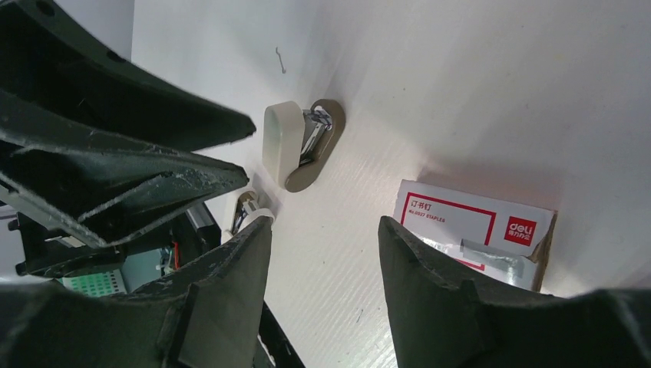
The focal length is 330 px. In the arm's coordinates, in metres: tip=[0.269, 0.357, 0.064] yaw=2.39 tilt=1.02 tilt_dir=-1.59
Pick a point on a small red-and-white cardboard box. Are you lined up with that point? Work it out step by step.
Small red-and-white cardboard box: pixel (491, 233)
Spot straight below the gripper: (398, 200)
Error right in the image ≈ 0.057 m
Error up in the image ≈ -0.001 m
Image right, in the arm's axes = (cos(yaw), sin(yaw)) = (cos(2.39), sin(2.39)) = (-0.731, 0.683)
Image up, in the arm's axes = (-sin(yaw), cos(yaw)) = (-0.683, -0.731)
Move = error right × image right + error up × image up = 0.057 × (-0.731, 0.683) + (-0.001) × (-0.683, -0.731) = (-0.041, 0.040) m
New position = tip + move = (0.269, 0.357) + (-0.041, 0.040) = (0.228, 0.397) m
Length of the move = √((-0.041)² + 0.040²) = 0.057 m
Lined up (within 0.02 m)? 0.057 ≥ 0.02, so no
